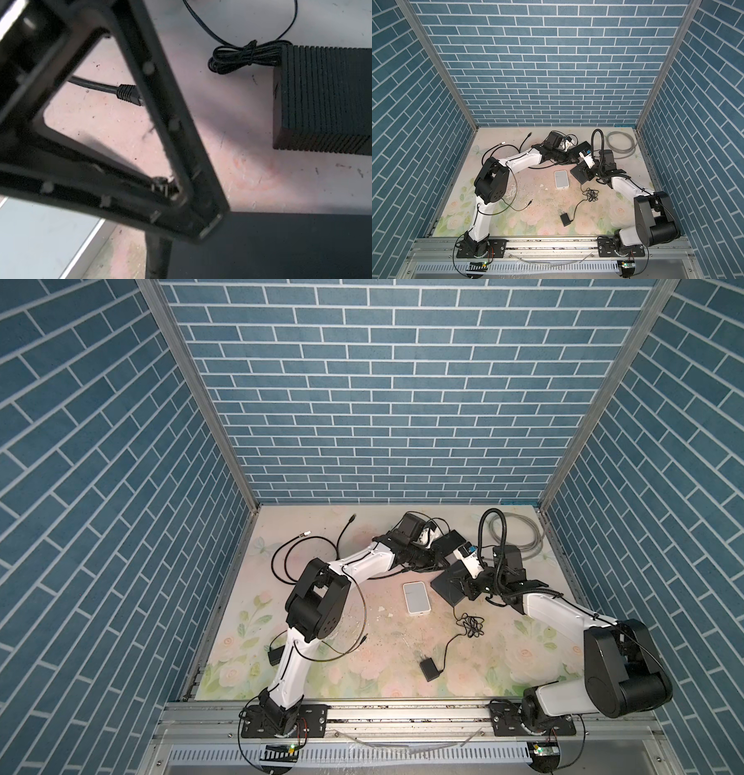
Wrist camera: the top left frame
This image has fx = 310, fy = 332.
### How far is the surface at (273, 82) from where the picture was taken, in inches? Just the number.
9.9

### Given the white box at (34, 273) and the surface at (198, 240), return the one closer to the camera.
surface at (198, 240)

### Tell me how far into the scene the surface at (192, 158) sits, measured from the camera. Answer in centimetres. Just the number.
8.2

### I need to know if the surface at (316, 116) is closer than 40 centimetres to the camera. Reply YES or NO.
YES

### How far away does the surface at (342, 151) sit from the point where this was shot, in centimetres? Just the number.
22.0

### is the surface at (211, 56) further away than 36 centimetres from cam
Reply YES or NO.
NO

